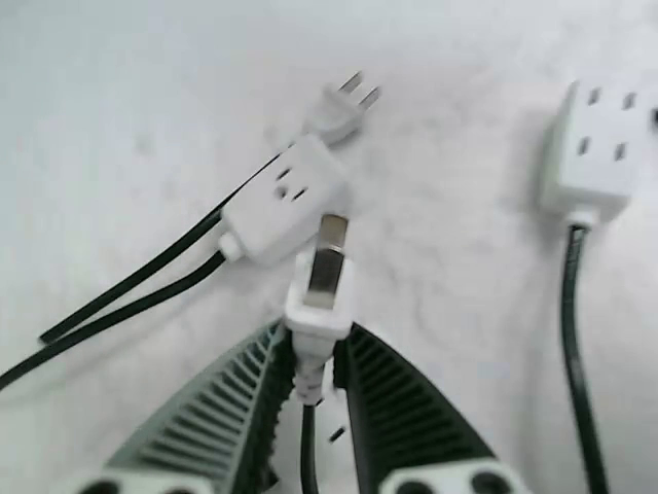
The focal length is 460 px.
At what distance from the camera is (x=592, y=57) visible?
198 millimetres

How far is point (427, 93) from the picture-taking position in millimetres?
210

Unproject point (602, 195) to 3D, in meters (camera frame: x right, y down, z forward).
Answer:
(0.096, -0.018, 0.163)

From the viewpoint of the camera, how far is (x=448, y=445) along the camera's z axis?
8.3 cm

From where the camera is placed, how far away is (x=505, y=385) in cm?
15.8

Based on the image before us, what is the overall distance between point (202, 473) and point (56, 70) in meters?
0.28

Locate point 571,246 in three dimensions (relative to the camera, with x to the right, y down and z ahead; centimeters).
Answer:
(8.4, 0.0, 16.3)

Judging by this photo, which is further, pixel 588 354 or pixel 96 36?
pixel 96 36

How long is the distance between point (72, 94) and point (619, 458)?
30.2 cm

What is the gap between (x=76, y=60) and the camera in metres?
0.27

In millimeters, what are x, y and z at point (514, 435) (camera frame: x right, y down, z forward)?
(60, 61, 151)

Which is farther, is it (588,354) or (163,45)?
(163,45)

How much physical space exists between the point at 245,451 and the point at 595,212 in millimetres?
149

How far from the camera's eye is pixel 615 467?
5.59 inches

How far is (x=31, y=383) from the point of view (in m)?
0.20

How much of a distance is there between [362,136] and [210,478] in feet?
0.53

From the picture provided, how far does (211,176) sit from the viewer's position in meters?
0.22

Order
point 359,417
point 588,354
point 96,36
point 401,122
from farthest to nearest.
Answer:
point 96,36 > point 401,122 > point 588,354 > point 359,417

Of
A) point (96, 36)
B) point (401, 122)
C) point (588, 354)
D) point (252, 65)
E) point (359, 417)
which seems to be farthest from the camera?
point (96, 36)

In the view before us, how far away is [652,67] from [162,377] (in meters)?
0.23

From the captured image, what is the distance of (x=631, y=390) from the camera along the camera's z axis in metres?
0.15

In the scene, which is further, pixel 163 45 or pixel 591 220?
pixel 163 45

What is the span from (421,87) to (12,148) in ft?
0.72
